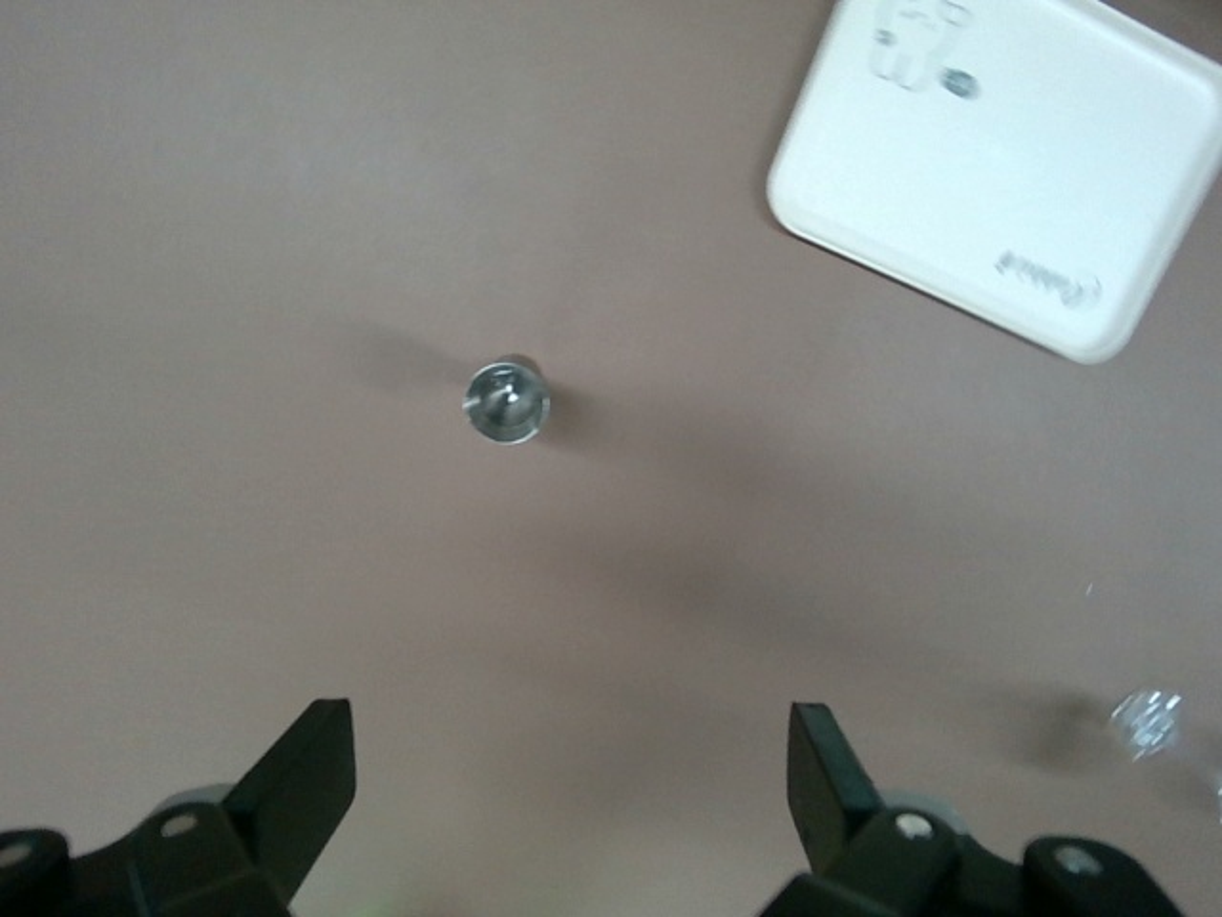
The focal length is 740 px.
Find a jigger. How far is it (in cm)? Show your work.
Position in the image: (505, 400)
Edge pixels: (489, 365), (526, 440)
Size in pixels = √((526 − 489)² + (440 − 365)²) = 84 px
True size ≈ 5.1 cm
Depth = focal length × true size ÷ size in pixels = 740 × 5.1 ÷ 84 = 44.9 cm
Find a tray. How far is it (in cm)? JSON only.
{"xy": [991, 172], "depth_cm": 53.8}
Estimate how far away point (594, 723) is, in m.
0.611
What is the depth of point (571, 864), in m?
0.640
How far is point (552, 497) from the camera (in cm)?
56.5
